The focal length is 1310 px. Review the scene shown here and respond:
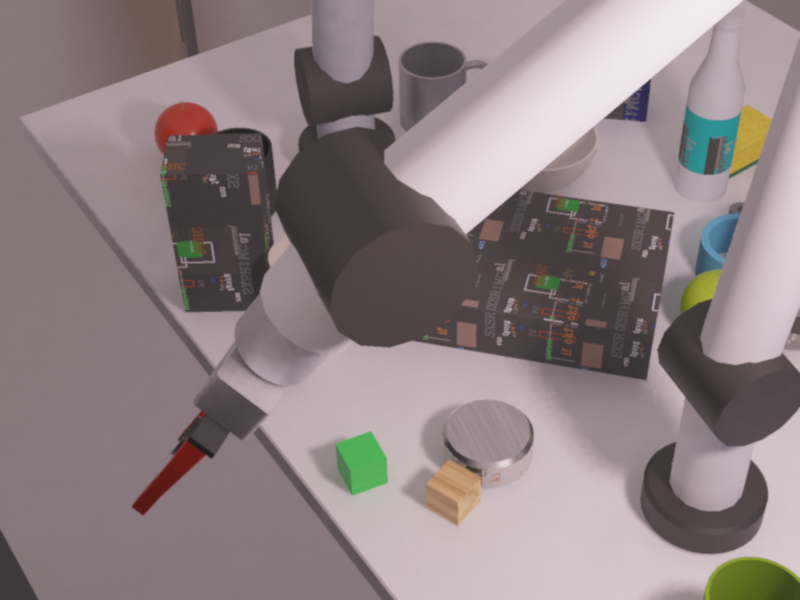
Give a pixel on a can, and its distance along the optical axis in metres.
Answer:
[489,441], 1.200 metres

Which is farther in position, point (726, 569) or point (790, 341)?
point (790, 341)

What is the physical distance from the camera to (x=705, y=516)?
1133 mm

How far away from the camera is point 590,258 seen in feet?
4.40

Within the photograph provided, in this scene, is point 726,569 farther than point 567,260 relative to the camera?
No

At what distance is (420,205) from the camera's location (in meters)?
0.67

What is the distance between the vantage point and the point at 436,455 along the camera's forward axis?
1.24 metres

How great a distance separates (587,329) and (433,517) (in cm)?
24.3

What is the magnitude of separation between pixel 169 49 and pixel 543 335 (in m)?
2.40

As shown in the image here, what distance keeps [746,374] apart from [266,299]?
44.1 cm

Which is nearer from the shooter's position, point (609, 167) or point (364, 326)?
point (364, 326)

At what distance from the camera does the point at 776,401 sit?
1033 millimetres

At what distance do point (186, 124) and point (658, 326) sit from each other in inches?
23.23

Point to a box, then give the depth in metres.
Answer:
(218, 218), 1.297 metres

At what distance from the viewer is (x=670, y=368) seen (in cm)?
107.0

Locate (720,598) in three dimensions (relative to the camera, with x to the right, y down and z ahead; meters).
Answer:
(0.257, 0.240, 1.052)

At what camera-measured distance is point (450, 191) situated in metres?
0.69

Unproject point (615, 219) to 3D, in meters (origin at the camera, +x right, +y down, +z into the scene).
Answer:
(0.228, -0.085, 1.386)

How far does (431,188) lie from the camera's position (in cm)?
68.4
